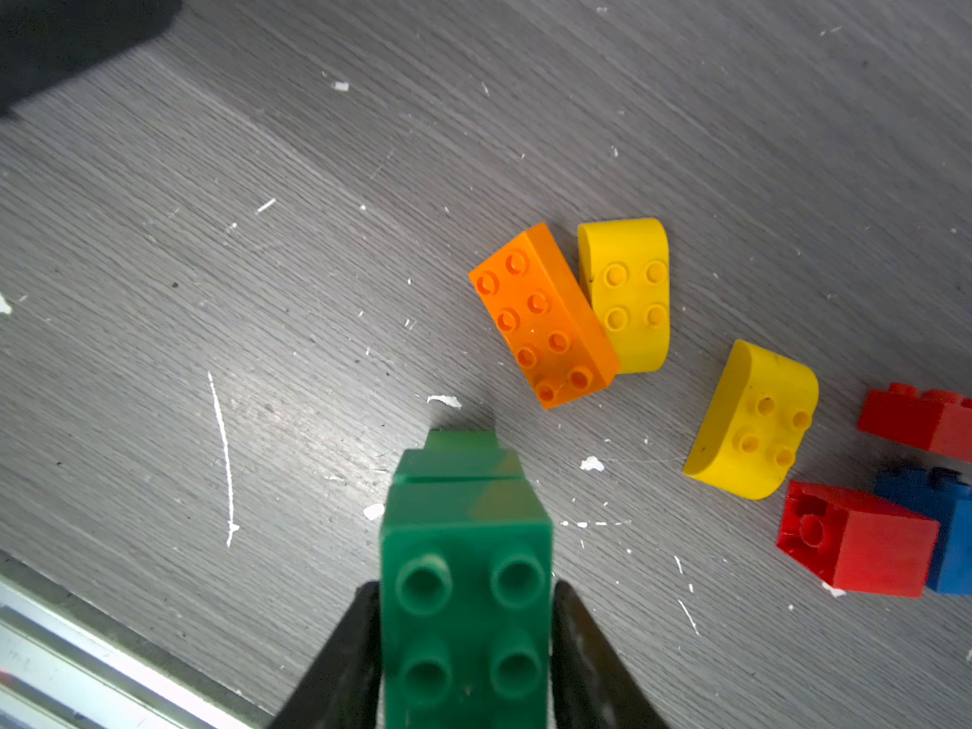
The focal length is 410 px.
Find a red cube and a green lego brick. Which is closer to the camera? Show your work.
Red cube: pixel (865, 542), depth ≈ 16.5 cm
Green lego brick: pixel (464, 533), depth ≈ 7.6 cm
Comparison: 7.6 < 16.5
Closer: green lego brick
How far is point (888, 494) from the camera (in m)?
0.187
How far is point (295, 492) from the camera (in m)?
0.195
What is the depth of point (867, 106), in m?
0.176
